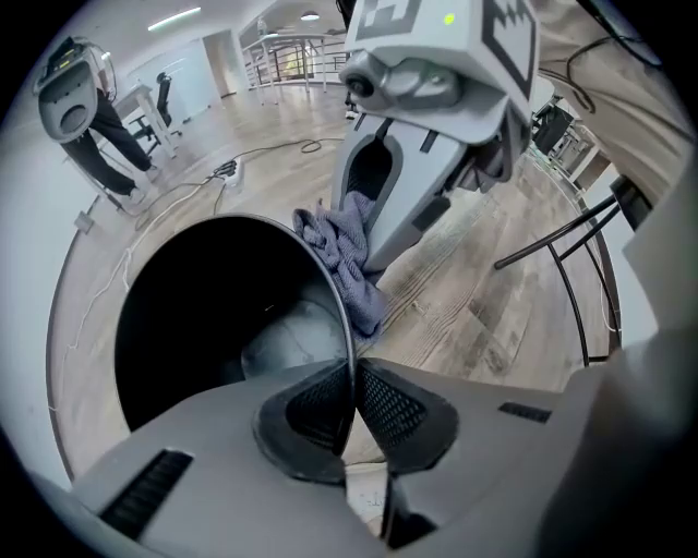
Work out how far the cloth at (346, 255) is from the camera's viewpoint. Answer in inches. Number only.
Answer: 4.0
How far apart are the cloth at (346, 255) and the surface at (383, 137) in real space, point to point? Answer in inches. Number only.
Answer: 3.2
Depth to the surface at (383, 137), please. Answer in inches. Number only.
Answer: 3.4
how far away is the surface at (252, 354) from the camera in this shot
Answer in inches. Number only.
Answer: 6.7
